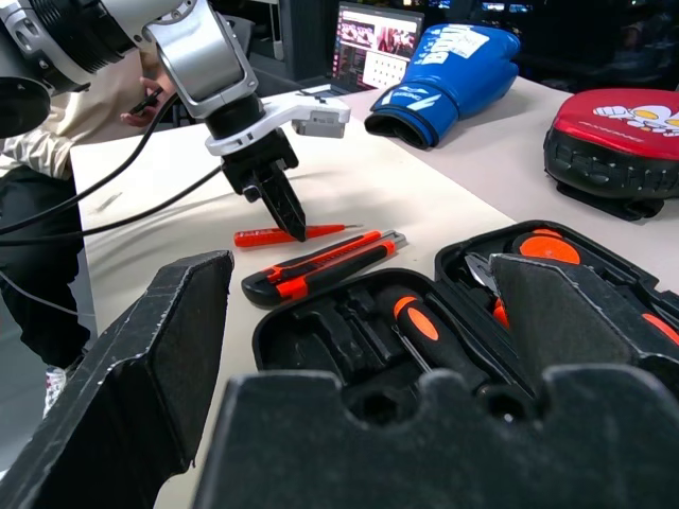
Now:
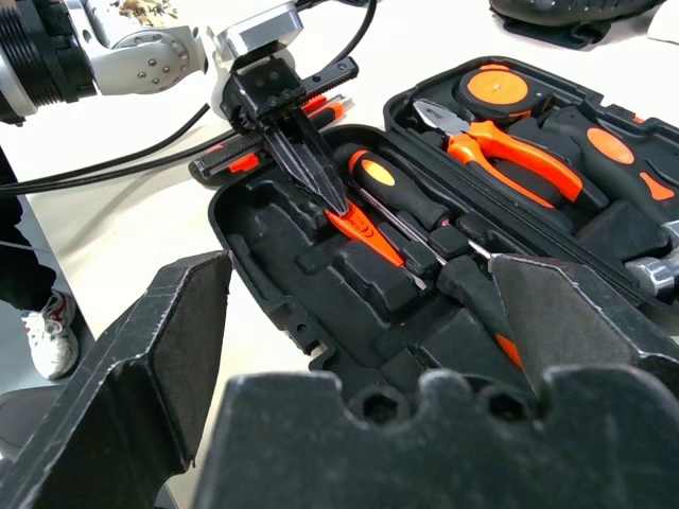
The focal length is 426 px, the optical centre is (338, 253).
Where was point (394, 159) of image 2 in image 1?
[440, 312]
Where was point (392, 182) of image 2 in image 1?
[435, 336]
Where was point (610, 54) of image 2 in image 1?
[664, 232]
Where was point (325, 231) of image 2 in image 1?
[361, 374]
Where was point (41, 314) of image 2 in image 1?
[65, 372]
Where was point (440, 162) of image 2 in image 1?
[485, 323]
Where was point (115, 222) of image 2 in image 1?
hidden
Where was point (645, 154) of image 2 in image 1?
out of view
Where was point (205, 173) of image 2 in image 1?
[256, 291]
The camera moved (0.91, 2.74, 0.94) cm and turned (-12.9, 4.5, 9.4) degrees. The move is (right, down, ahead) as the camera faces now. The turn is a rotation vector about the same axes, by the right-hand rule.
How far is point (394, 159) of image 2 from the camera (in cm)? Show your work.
Same point in image 1: (440, 312)
Lens distortion: small
Without the rotation = (440, 312) rotated by (12.9, -4.5, -9.4) degrees = (405, 201)
Disparity in y = 201 − 159 = 42 px
Pixels from centre = 201 − 253 = -52 px
Depth = (focal length × move down − pixels from centre × move ahead) / disparity = (426 × 2.74 − (-52) × 0.94) / 42 = (1167.24 − (-48.88)) / 42 = 1216.12 / 42 = 29.0 cm
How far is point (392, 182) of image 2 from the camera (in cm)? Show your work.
Same point in image 1: (435, 336)
Lens distortion: small
Without the rotation = (435, 336) rotated by (12.9, -4.5, -9.4) degrees = (403, 225)
Disparity in y = 225 − 182 = 43 px
Pixels from centre = 225 − 253 = -28 px
Depth = (focal length × move down − pixels from centre × move ahead) / disparity = (426 × 2.74 − (-28) × 0.94) / 43 = (1167.24 − (-26.32)) / 43 = 1193.56 / 43 = 27.8 cm
